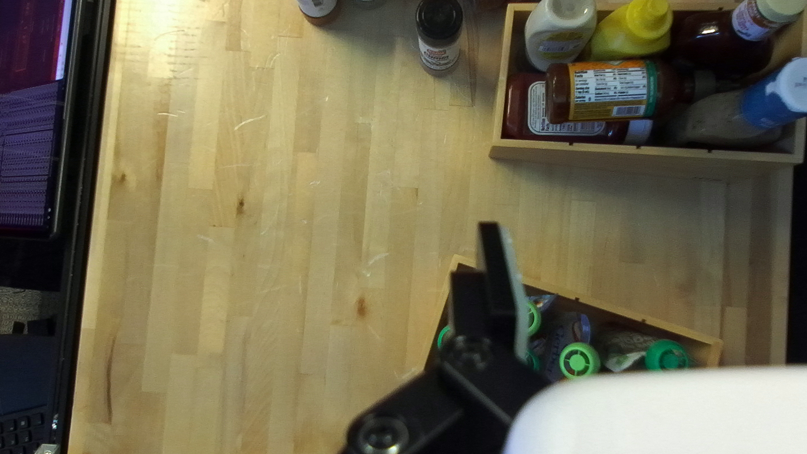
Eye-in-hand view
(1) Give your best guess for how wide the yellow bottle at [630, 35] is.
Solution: about 46 millimeters
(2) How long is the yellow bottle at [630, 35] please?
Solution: about 67 millimeters
